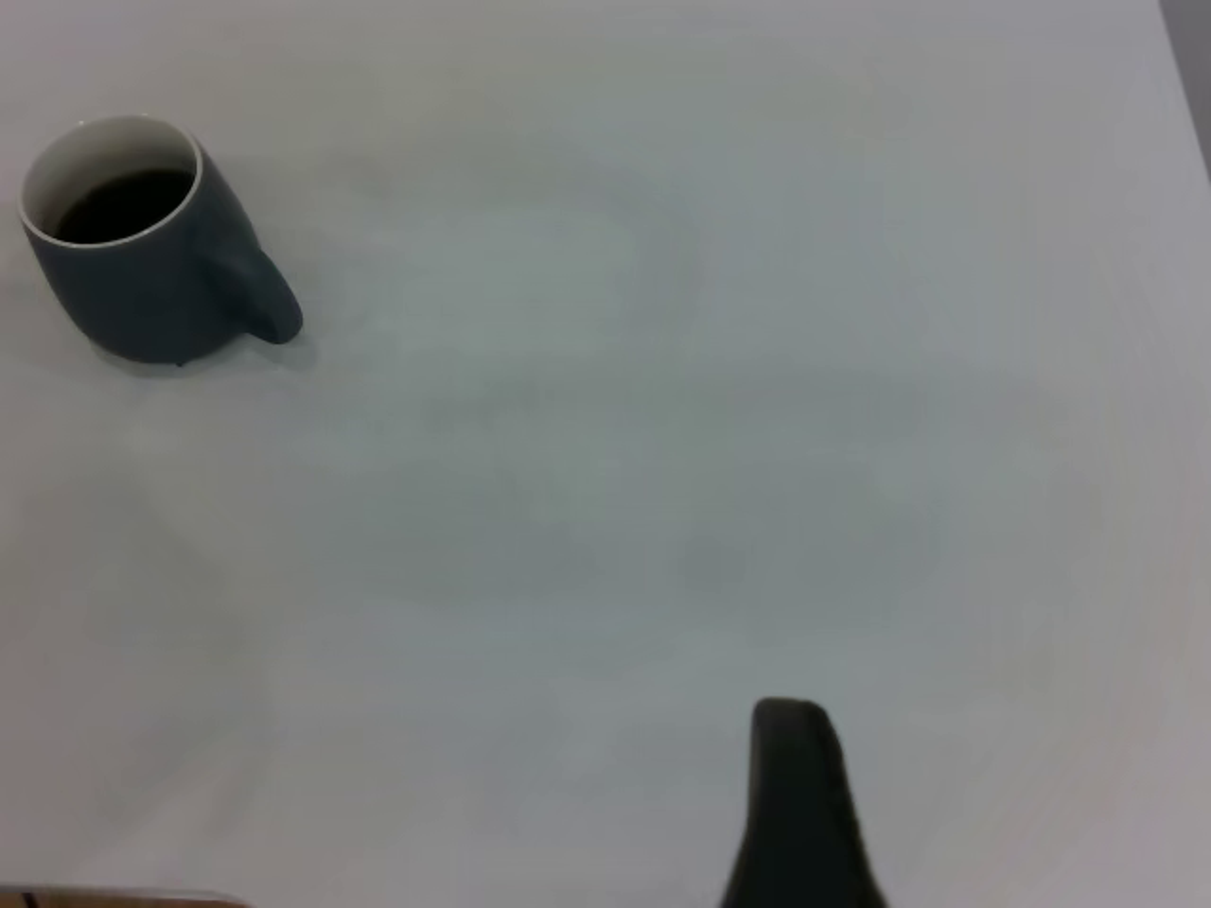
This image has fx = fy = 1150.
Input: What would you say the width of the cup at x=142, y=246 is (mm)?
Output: 94 millimetres
